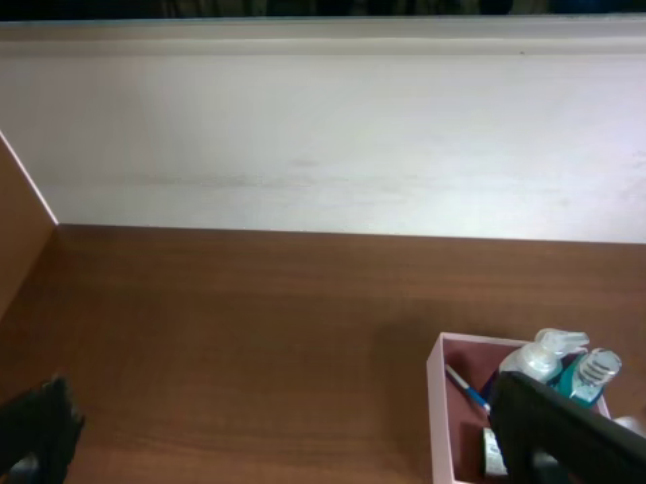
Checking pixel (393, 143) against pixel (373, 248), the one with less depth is pixel (393, 143).
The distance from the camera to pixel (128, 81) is 63 cm.
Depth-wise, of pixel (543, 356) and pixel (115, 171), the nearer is pixel (543, 356).
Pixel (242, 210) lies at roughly 83 cm from the camera.
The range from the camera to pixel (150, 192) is 80 cm.
